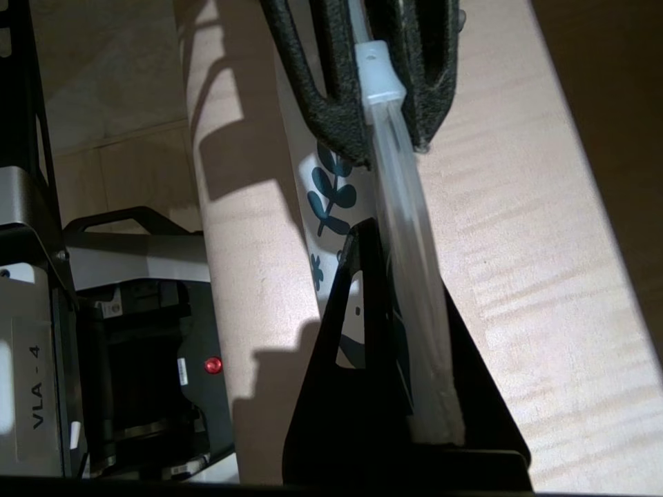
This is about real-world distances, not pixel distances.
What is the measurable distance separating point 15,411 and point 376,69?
1.178 ft

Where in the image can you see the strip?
(415,275)

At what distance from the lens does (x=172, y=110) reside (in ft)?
3.60

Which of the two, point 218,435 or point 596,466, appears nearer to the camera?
point 596,466

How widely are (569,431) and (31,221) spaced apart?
0.41m

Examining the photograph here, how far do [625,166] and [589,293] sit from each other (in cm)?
7.4

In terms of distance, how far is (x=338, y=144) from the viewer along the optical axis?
72 mm

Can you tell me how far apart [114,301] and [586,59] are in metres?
0.76

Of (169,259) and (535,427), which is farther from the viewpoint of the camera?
(169,259)

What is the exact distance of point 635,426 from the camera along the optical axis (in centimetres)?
20.2

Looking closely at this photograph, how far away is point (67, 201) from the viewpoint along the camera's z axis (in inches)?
42.19

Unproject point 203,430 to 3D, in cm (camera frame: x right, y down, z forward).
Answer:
(-21.3, 30.3, 74.8)

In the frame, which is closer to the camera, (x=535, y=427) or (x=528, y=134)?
(x=535, y=427)

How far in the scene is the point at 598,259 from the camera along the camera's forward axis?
22.1 centimetres

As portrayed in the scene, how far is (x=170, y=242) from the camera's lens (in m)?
0.76

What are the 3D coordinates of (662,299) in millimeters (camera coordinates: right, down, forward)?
(165, 26, 215)

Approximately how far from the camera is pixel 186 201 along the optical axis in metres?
1.04

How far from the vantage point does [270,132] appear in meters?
0.24
